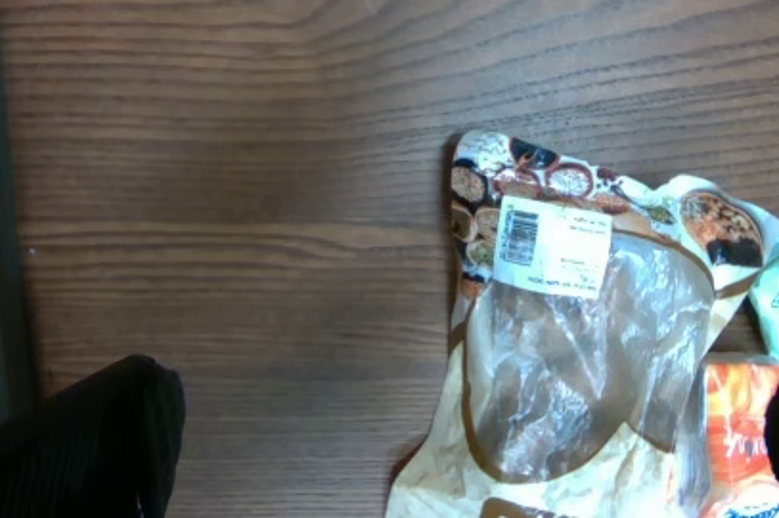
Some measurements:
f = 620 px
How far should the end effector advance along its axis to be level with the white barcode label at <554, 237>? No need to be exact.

16 centimeters in the pointing direction.

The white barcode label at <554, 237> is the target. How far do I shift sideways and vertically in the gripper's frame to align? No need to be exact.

Go 4 centimeters right and 7 centimeters down.

